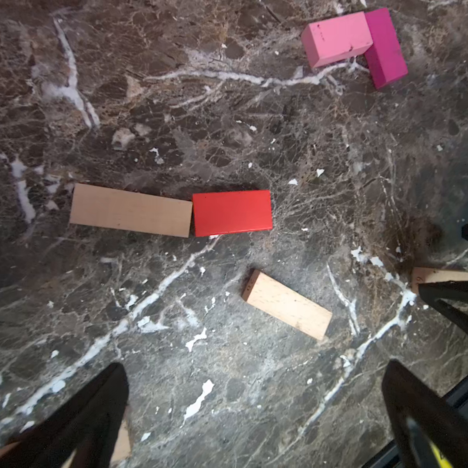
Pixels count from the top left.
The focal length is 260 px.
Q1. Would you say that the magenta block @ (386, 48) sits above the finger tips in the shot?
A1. yes

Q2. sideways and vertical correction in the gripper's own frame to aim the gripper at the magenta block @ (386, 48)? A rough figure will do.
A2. right by 126 millimetres, up by 117 millimetres

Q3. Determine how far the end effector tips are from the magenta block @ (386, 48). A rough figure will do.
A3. 283 millimetres

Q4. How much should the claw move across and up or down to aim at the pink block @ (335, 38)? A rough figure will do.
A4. right by 73 millimetres, up by 123 millimetres

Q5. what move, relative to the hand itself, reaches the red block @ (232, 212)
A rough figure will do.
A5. left by 15 millimetres, up by 8 millimetres, forward by 119 millimetres

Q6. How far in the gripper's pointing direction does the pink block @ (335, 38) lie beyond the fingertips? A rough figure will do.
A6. 209 millimetres

